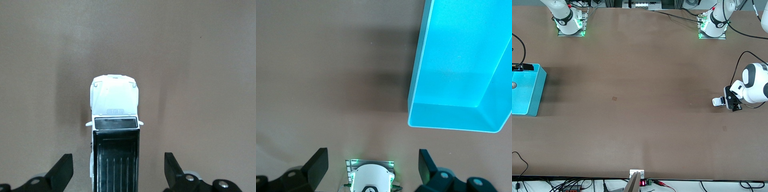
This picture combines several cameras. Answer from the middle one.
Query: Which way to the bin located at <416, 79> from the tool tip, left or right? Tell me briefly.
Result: The bin located at <416, 79> lies to the gripper's right.
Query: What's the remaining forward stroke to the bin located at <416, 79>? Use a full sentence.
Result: In the pointing direction, the distance still to close between the jaws and the bin located at <416, 79> is 0.177 m.
